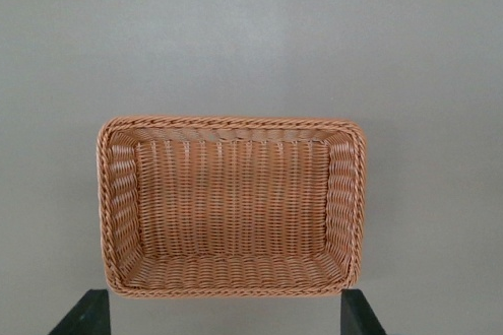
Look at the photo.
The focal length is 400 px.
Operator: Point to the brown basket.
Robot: [233, 126]
